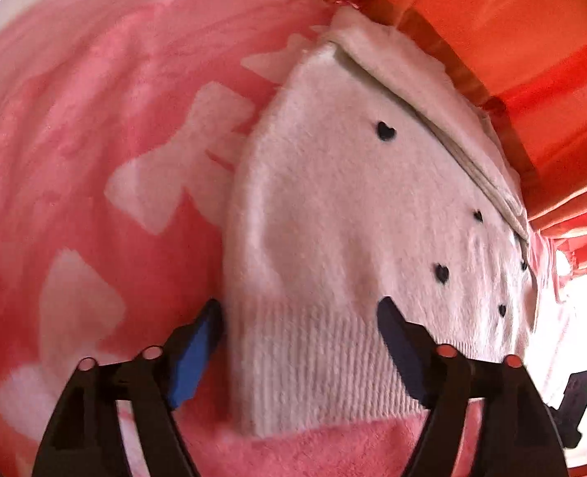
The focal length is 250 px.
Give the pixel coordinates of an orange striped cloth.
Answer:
(547,72)

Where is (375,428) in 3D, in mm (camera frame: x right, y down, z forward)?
(58, 137, 139)

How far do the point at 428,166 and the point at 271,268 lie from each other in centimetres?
19.3

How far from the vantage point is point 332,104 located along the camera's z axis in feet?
0.617

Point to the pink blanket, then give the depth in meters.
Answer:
(92, 179), 0.113 meters

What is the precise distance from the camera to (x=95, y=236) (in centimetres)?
10.9

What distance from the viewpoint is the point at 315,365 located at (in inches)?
4.98

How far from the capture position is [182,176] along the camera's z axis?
0.143 meters

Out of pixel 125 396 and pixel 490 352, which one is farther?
pixel 490 352

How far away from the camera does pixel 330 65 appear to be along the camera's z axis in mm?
207

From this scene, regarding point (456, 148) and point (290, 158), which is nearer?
point (290, 158)

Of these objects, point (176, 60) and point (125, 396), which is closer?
point (125, 396)

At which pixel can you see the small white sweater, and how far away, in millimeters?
(340, 221), 157 millimeters

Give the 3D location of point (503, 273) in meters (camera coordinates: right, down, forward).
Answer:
(0.266, 0.044, 0.241)

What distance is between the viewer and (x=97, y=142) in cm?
11.8

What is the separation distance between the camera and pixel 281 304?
0.423 ft

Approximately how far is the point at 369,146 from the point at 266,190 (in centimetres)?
10.0

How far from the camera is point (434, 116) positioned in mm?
233

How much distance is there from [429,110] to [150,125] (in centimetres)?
27.3

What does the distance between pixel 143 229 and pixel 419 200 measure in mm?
208
